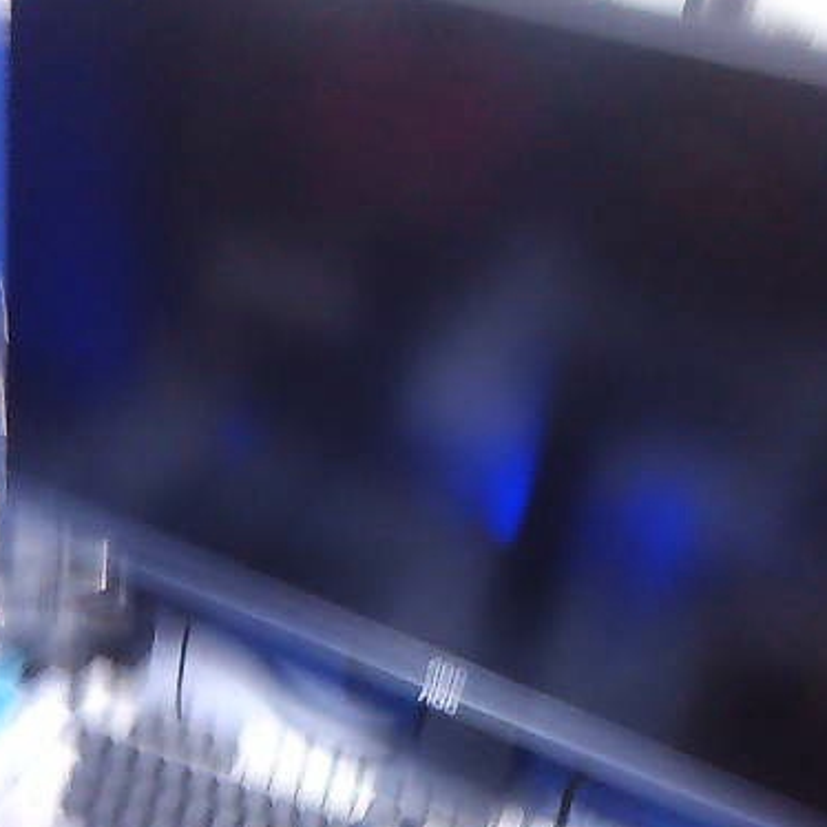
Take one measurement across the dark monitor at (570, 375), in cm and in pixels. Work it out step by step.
Actual span ≈ 32.7 cm
Endpoints: (501, 674), (649, 41)
Apparent span = √((649 − 501)² + (674 − 41)²) = 650 px
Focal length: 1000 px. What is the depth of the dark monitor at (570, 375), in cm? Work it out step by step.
Depth = focal length × actual span / apparent span = 1000 × 32.7 / 650 = 50.3 cm
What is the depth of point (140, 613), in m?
0.78
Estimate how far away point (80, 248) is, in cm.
55.1
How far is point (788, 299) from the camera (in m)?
0.43
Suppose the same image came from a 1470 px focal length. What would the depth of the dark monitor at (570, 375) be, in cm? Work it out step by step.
Depth = focal length × actual span / apparent span = 1470 × 32.7 / 650 = 74.0 cm
